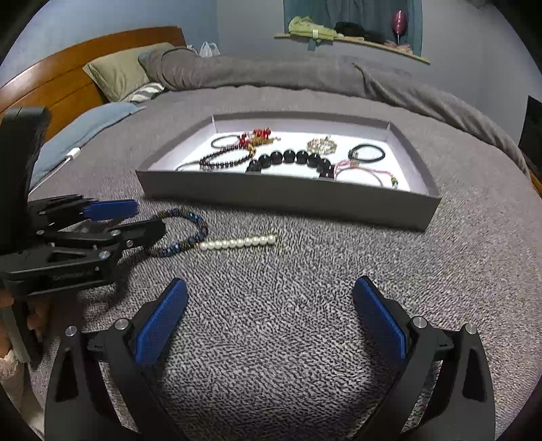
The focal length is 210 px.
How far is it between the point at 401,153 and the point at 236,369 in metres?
0.275

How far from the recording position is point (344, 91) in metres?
0.541

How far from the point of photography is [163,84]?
793mm

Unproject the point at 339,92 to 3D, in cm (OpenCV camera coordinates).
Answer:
(22.8, -42.0, 54.8)

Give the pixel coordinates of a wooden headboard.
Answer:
(68,78)

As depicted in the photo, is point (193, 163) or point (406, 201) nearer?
point (406, 201)

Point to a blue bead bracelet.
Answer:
[184,233]

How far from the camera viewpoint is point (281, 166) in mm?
228

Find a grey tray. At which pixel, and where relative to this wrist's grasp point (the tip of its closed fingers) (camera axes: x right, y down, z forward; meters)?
(288, 200), offset (0.015, -0.054, 0.032)

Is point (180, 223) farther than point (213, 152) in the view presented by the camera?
No

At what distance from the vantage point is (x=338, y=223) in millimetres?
158

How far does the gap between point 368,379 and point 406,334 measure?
0.036 metres

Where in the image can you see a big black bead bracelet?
[291,158]

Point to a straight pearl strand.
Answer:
(236, 243)

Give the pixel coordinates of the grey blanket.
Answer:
(338, 271)

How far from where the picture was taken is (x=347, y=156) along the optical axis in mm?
237

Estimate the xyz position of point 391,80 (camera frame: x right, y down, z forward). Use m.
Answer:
(0.400, -0.463, 0.470)

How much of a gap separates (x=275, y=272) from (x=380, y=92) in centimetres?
66.4

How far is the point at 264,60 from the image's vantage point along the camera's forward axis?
69.5 cm

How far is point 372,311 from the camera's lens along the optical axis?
0.086 metres

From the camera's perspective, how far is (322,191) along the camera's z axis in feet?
0.481

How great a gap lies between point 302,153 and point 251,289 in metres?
0.164

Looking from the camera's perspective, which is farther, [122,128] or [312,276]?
[122,128]
